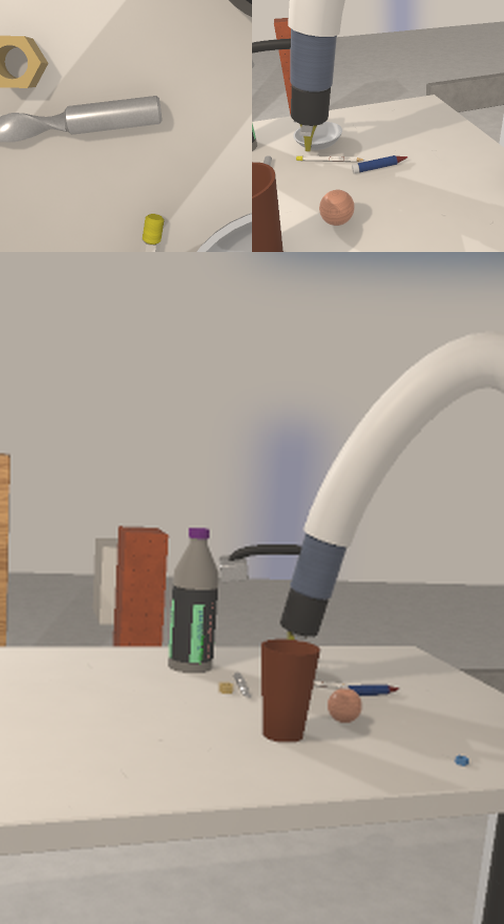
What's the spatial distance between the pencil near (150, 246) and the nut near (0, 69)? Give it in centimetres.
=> Close to 9.5 centimetres.
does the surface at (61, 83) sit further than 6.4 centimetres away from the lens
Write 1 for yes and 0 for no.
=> 1
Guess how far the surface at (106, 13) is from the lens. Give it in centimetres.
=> Estimated at 14.3 centimetres.
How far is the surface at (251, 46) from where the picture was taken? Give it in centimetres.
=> It's about 14.1 centimetres away.
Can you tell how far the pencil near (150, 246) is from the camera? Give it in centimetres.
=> It's 14.9 centimetres away.
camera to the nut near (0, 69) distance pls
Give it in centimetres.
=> Estimated at 14.3 centimetres.
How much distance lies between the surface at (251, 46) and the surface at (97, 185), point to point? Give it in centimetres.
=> roughly 8.9 centimetres
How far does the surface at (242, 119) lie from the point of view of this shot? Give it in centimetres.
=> About 14.6 centimetres.
